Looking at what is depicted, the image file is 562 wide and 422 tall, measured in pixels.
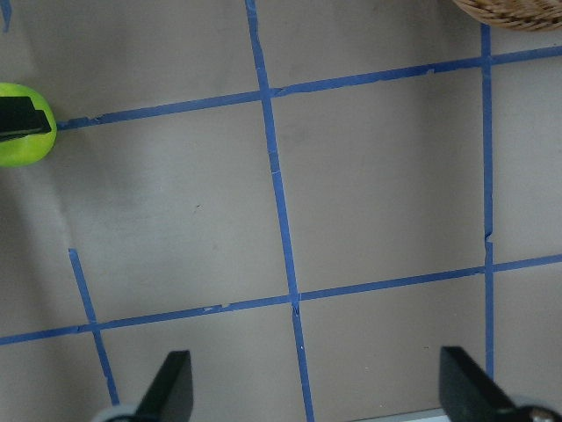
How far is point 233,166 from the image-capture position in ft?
1.471

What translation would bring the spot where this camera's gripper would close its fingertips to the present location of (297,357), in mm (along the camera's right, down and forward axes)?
(6, 126, 352)

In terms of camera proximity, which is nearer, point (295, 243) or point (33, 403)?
point (295, 243)

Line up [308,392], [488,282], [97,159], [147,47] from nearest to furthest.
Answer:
1. [147,47]
2. [97,159]
3. [488,282]
4. [308,392]

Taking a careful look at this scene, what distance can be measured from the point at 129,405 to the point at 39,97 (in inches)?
15.14

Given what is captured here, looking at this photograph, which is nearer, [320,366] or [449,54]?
[449,54]

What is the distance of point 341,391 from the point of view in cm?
52.7

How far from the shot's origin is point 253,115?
43.5 centimetres

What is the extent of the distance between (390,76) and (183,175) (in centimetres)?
24.5

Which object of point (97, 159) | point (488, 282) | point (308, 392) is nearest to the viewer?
point (97, 159)

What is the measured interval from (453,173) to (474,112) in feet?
0.226

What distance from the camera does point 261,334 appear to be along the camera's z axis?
0.502 m

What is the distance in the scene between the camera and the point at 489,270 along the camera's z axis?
1.606ft

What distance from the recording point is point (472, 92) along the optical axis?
0.436 m

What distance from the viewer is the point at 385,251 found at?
47.9cm

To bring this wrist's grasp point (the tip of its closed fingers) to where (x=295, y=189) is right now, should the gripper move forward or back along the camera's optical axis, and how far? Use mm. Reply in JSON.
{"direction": "forward", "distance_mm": 297}

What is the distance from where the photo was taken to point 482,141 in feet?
1.474

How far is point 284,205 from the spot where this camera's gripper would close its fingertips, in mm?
308

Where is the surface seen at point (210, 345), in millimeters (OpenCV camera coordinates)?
(-90, 166, 505)

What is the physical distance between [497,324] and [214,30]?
47.8 centimetres

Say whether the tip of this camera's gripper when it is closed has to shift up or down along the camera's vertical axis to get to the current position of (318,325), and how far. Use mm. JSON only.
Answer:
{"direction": "down", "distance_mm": 83}

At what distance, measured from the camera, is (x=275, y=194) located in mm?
458

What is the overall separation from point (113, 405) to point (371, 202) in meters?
0.415

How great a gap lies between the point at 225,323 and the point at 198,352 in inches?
2.09

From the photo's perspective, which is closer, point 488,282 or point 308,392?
point 488,282

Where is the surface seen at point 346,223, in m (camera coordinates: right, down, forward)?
(0.073, 0.015, 0.469)

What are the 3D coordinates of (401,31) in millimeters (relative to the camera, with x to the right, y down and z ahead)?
(122, -184, 418)
